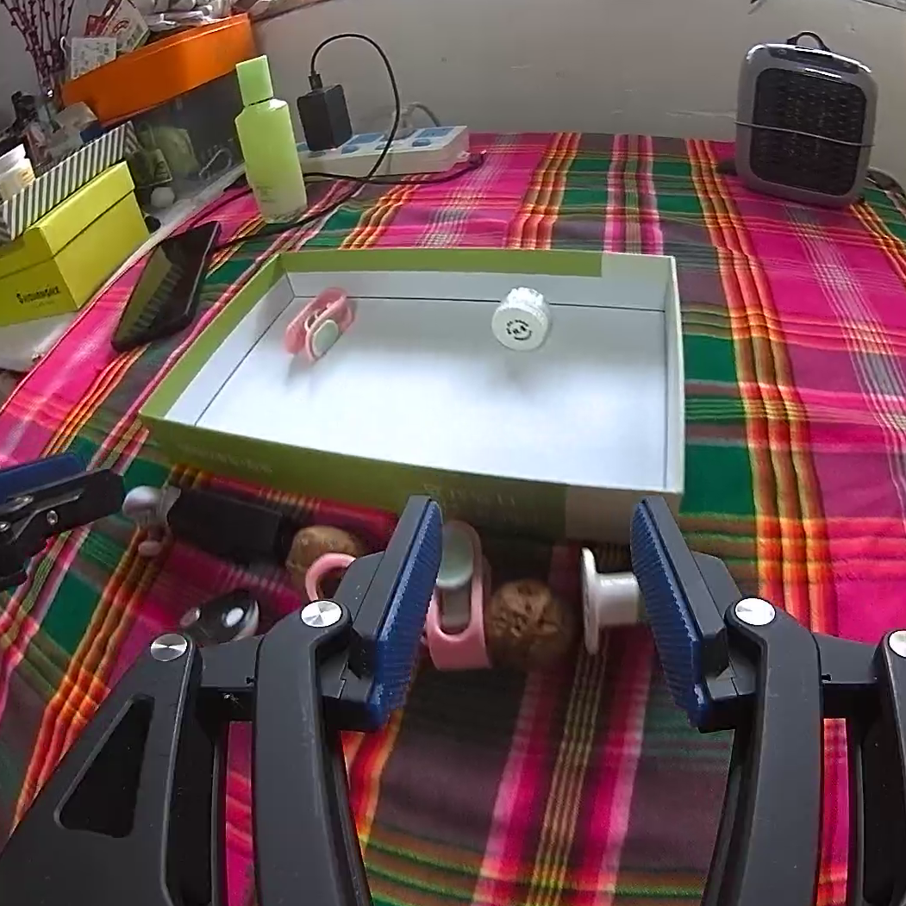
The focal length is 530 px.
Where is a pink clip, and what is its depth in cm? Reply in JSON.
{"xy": [321, 323], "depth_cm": 27.6}
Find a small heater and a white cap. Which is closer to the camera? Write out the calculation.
Small heater: at (805, 105), depth ≈ 34.0 cm
White cap: at (523, 315), depth ≈ 25.5 cm
Compare the depths: 25.5 < 34.0
Answer: white cap
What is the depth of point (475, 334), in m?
0.28
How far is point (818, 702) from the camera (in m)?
0.05
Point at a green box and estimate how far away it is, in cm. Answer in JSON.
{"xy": [552, 440], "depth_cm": 22.7}
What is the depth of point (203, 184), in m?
0.57
